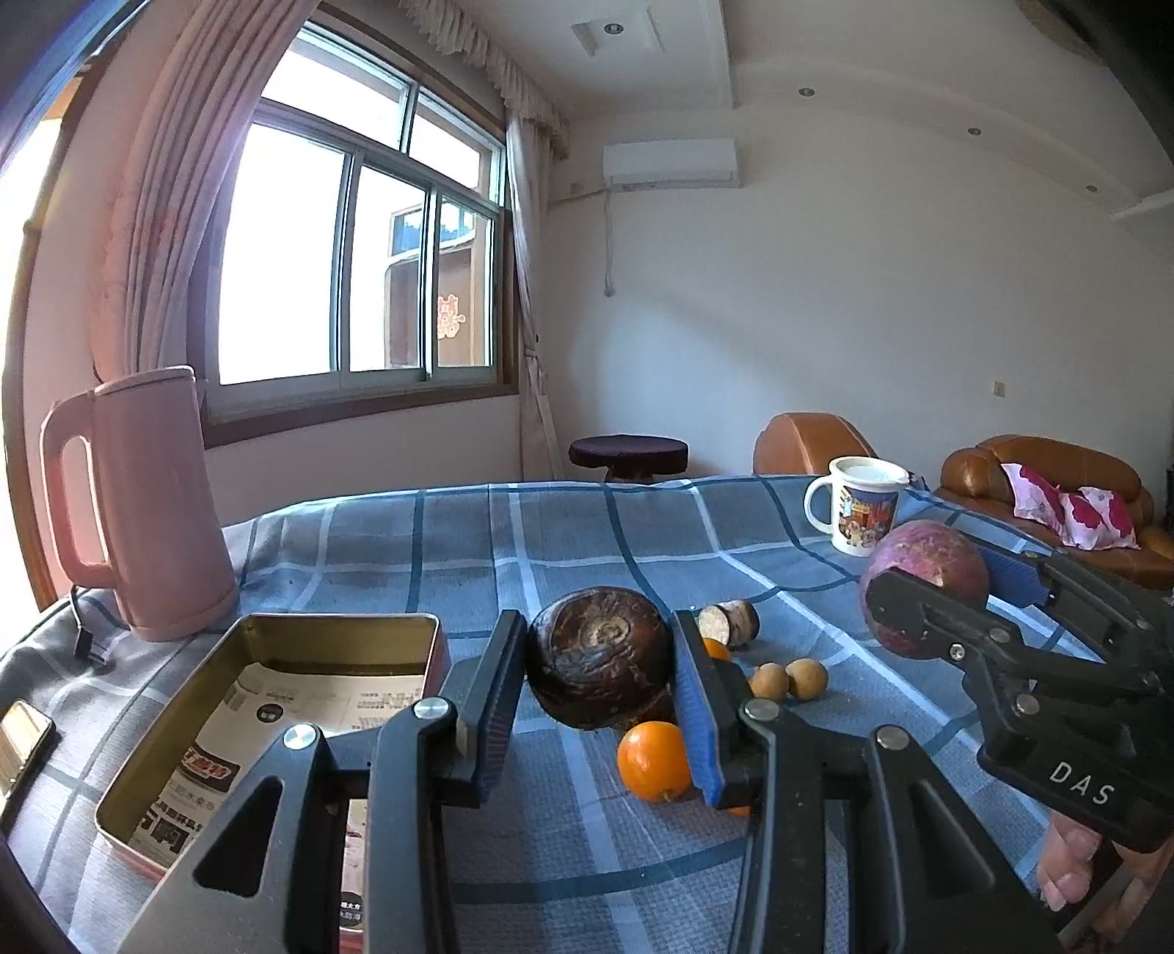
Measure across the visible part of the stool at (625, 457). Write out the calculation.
Actual size ≈ 59.5 cm
Endpoints: (568, 457), (687, 459)
Apparent size = √((687 - 568)² + (459 - 457)²) = 119 px
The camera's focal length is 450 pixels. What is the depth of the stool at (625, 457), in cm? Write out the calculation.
Depth = focal length · actual size / apparent size = 450 · 59.5 / 119 = 225.0 cm
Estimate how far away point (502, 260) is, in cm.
221.5
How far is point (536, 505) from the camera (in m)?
0.481
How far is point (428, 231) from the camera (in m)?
1.639
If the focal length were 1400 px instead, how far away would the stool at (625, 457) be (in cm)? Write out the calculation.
Depth = focal length · actual size / apparent size = 1400 · 59.5 / 119 = 700.0 cm
